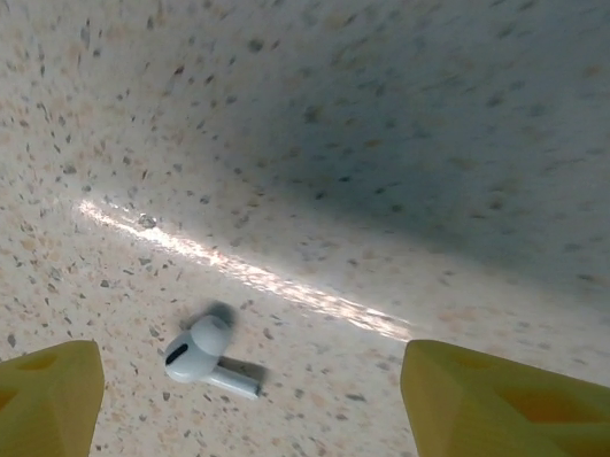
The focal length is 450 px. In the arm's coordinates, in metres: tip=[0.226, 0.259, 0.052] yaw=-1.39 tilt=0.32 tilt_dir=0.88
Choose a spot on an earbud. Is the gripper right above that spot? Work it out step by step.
Earbud: pixel (194, 351)
Going straight down, the gripper lands at: (280, 278)
Offset right in the image: about -0.024 m
Offset up in the image: about -0.021 m
Image right, in the arm's axes = (cos(yaw), sin(yaw)) = (cos(-1.39), sin(-1.39)) = (0.180, -0.984)
Image up, in the arm's axes = (-sin(yaw), cos(yaw)) = (0.984, 0.180)
Move = offset right * image right + offset up * image up = -0.024 * (0.180, -0.984) + (-0.021) * (0.984, 0.180) = (-0.025, 0.020) m
New position = tip + move = (0.226, 0.259) + (-0.025, 0.020) = (0.201, 0.279) m
Distance to move = sqrt((-0.025)^2 + 0.020^2) = 0.032 m
Lined up (within 0.02 m)? 0.032 >= 0.02, so no
